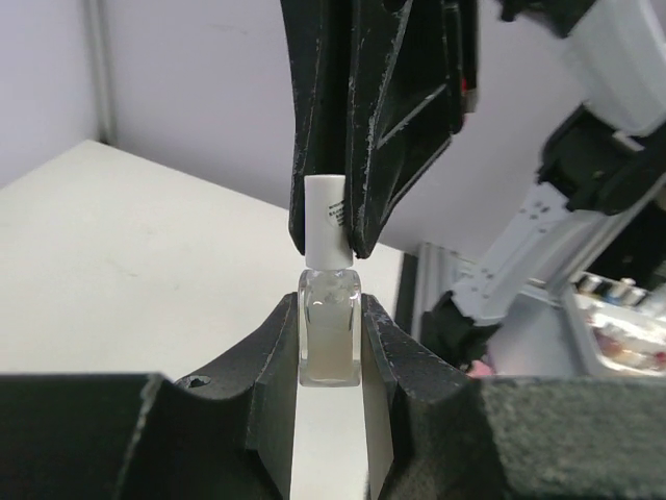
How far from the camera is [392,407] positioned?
70mm

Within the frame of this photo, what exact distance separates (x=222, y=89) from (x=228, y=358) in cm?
79.5

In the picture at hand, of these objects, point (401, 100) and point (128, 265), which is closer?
point (401, 100)

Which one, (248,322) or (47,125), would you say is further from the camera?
(47,125)

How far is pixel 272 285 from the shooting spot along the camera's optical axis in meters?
0.683

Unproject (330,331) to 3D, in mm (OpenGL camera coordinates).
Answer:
(-2, -24, -129)

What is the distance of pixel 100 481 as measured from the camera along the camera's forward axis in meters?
0.029

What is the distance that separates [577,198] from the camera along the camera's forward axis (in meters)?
0.412

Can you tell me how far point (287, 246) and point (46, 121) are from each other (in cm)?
49.0

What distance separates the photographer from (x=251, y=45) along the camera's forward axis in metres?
0.719

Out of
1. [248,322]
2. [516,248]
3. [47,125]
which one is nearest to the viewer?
[516,248]

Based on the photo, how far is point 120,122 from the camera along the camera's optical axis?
0.873 m

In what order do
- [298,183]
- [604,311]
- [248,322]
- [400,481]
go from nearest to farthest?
[400,481] → [298,183] → [248,322] → [604,311]

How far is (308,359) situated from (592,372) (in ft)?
2.524

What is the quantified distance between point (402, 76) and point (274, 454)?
0.135 metres

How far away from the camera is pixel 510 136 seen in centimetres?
71.1

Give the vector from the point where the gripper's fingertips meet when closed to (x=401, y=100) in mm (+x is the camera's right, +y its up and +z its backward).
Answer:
(26, 75, -2)

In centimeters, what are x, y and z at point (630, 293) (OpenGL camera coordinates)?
(60.4, -7.6, -82.7)

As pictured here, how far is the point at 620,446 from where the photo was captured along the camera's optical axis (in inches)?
1.21

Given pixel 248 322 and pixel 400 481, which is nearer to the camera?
pixel 400 481

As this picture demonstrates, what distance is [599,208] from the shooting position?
40.0cm

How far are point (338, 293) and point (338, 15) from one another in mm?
93

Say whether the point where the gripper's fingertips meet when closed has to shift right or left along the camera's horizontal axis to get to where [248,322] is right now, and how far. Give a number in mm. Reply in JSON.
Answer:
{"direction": "left", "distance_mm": 130}

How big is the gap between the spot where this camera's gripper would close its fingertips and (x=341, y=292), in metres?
0.023

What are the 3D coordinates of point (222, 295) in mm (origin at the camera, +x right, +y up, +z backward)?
(-178, -61, -641)

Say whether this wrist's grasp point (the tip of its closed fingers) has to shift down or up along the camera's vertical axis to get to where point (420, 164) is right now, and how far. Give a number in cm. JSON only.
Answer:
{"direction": "up", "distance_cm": 5.4}
